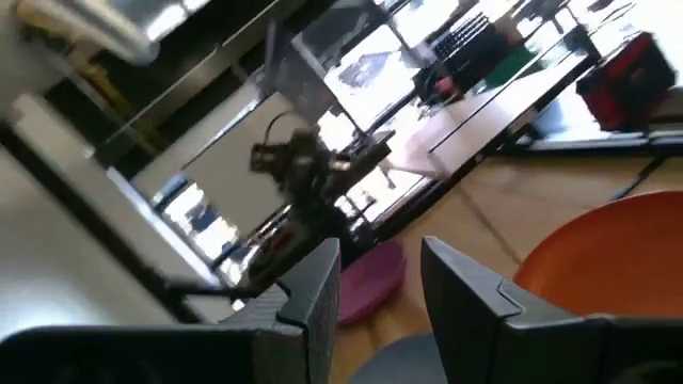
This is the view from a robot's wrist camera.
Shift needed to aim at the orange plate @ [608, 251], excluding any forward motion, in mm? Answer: Right: 234 millimeters, down: 109 millimeters.
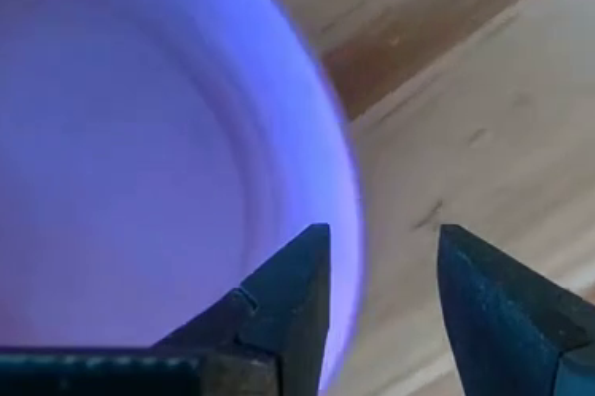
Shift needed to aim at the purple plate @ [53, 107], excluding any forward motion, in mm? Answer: Left: 89 millimeters, up: 21 millimeters.
